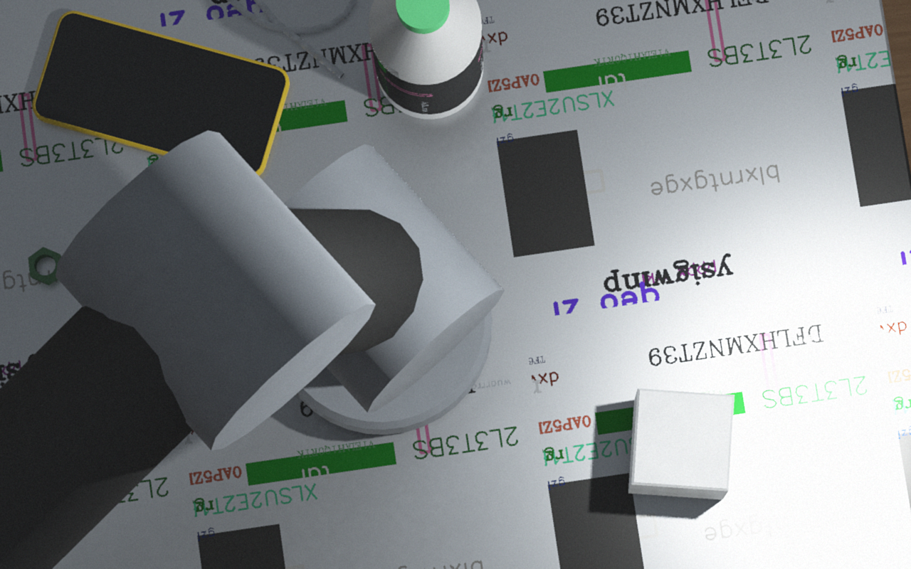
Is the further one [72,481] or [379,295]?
[379,295]

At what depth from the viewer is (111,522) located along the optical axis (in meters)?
2.075

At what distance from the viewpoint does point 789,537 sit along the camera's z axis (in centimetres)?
206.7

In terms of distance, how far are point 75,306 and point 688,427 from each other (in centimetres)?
37.8

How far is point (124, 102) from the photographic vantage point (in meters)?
2.106

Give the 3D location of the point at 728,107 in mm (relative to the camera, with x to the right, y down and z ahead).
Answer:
(165, -107, 2108)

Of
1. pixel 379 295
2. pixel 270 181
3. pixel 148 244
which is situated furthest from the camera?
pixel 270 181

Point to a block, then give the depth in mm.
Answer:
(681, 444), 2020 mm

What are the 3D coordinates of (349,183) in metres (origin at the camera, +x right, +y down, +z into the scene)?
(-0.057, -0.055, 1.872)

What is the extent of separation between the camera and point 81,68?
83.05 inches

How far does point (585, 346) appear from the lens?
2086 millimetres

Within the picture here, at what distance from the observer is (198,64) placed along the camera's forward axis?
210.9cm

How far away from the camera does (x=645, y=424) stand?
6.634ft

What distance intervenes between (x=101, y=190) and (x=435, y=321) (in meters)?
0.333

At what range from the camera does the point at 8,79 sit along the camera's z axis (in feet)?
6.947

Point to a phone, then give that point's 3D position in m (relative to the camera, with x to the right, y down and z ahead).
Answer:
(156, 89), at (-0.181, -0.118, 2.107)

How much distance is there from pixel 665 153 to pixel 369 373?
1.050 feet

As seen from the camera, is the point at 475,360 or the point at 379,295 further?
the point at 475,360

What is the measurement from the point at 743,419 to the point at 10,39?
501 mm
